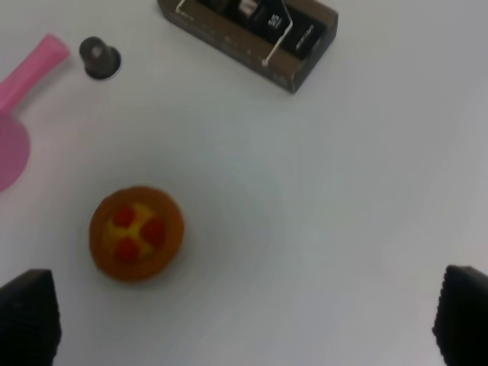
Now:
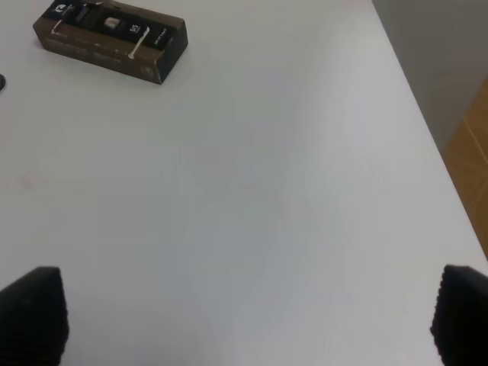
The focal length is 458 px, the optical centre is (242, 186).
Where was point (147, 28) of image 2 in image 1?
[290, 23]
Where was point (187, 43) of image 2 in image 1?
[335, 37]
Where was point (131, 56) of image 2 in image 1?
[265, 63]
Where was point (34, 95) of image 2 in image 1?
[151, 85]
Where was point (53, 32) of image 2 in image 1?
[178, 10]
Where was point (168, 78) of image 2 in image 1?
[304, 84]
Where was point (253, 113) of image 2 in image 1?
[403, 161]
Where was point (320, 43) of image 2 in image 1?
out of view
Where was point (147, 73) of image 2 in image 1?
[280, 81]
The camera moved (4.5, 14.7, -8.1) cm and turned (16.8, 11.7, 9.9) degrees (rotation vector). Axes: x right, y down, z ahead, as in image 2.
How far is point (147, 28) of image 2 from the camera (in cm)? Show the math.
Match in image 1: (290, 23)
Lens distortion: small
With the camera's turn undone = (290, 23) rotated by (-16.8, -11.7, -9.9) degrees = (180, 166)
Disparity in y = 166 - 28 = 138 px
Pixels from centre = 166 - 186 = -20 px
Depth = (focal length * move down - pixels from centre * move ahead) / disparity = (458 * 14.7 - (-20) * (-8.1)) / 138 = (6732.6 - 162) / 138 = 6570.6 / 138 = 47.6 cm
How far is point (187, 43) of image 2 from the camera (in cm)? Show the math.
Match in image 1: (335, 37)
Lens distortion: small
With the camera's turn undone = (335, 37) rotated by (-16.8, -11.7, -9.9) degrees = (224, 172)
Disparity in y = 172 - 43 = 129 px
Pixels from centre = 172 - 186 = -14 px
Depth = (focal length * move down - pixels from centre * move ahead) / disparity = (458 * 14.7 - (-14) * (-8.1)) / 129 = (6732.6 - 113.4) / 129 = 6619.2 / 129 = 51.3 cm
